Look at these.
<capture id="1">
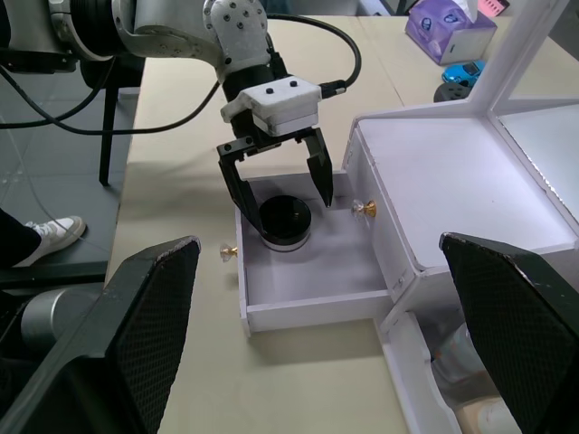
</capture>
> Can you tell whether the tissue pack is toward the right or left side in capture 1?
right
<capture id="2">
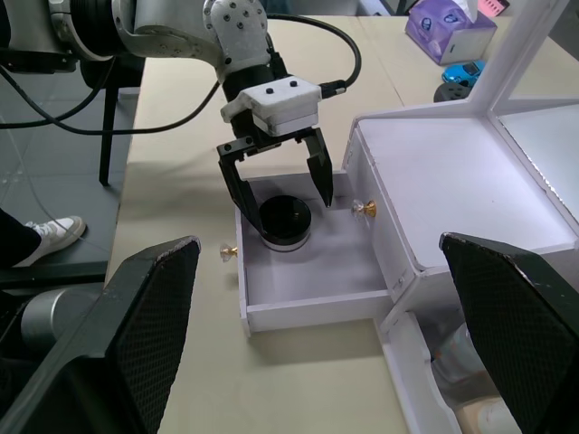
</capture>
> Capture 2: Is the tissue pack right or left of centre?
right
